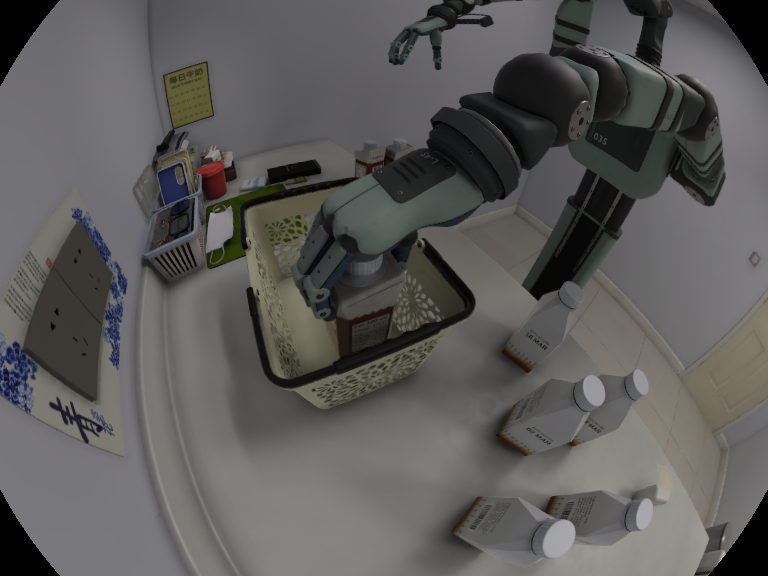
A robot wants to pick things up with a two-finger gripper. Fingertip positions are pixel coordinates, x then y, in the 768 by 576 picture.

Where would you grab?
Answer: [[515, 574], [546, 497]]

